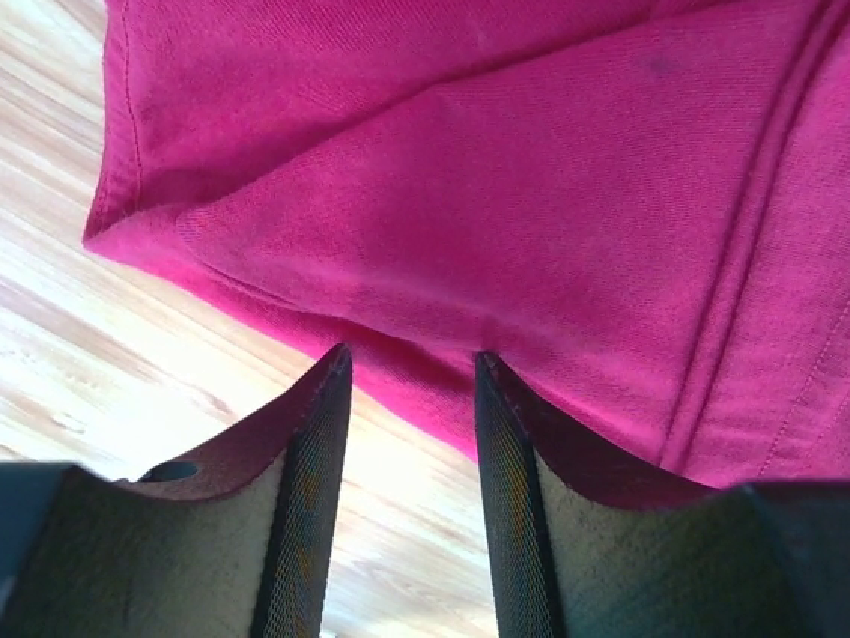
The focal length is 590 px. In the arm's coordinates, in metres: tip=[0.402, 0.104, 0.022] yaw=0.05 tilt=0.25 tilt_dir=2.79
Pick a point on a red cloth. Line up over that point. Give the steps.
Red cloth: at (581, 148)
Going straight down, the gripper lands at: (418, 342)
Gap right in the picture ≈ 0.030 m
Gap up in the picture ≈ 0.059 m
Picture right, in the arm's axes = (cos(yaw), sin(yaw)) = (cos(0.05), sin(0.05)) = (0.999, 0.050)
Picture up, in the arm's axes = (-sin(yaw), cos(yaw)) = (-0.050, 0.999)
Move = gap right × picture right + gap up × picture up = 0.030 × (0.999, 0.050) + 0.059 × (-0.050, 0.999) = (0.027, 0.060) m
Target = tip + move = (0.402, 0.104) + (0.027, 0.060) = (0.429, 0.164) m
Length of the move = √(0.027² + 0.060²) = 0.066 m
Lined up before moving (within 0.02 m)? 0.066 ≥ 0.02, so no
